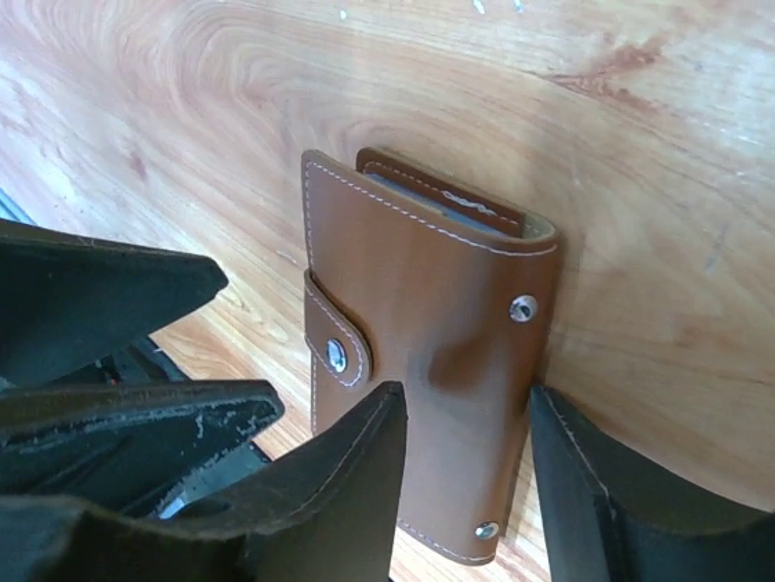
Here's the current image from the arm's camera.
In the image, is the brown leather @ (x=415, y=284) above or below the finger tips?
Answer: Above
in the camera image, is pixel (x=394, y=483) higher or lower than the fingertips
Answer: Lower
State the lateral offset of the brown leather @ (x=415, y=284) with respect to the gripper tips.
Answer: Left: 9mm
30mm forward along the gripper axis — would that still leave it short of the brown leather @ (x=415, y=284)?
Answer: No
